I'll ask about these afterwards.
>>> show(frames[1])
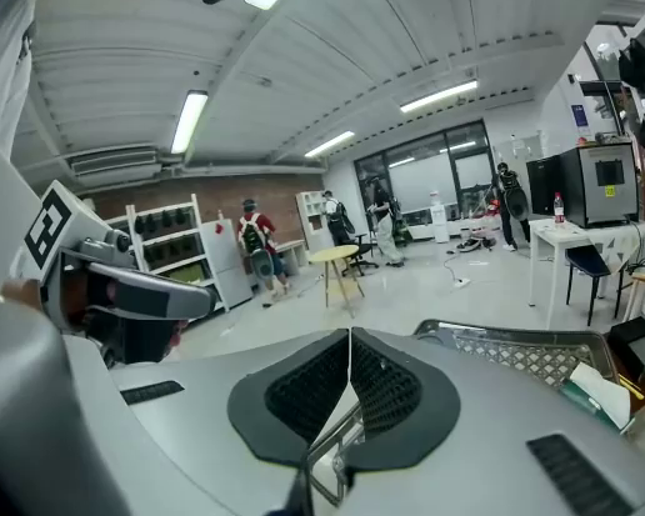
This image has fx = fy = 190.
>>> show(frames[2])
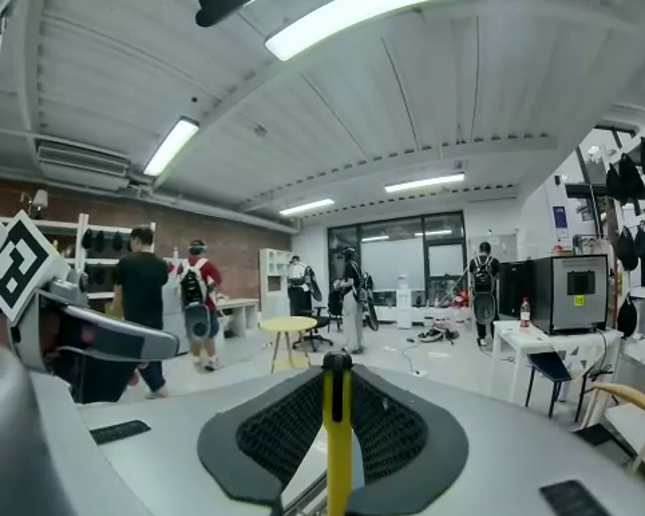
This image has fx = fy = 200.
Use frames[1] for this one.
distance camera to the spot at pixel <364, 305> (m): 2.15
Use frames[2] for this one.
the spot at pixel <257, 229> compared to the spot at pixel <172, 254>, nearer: spot at pixel <172, 254>
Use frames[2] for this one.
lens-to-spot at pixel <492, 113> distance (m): 1.50
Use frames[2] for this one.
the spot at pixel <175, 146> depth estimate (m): 1.66
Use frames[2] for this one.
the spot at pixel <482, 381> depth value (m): 1.47
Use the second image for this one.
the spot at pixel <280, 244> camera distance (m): 5.30
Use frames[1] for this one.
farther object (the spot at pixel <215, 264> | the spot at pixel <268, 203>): spot at pixel <268, 203>
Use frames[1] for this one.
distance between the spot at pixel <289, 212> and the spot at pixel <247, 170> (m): 1.43
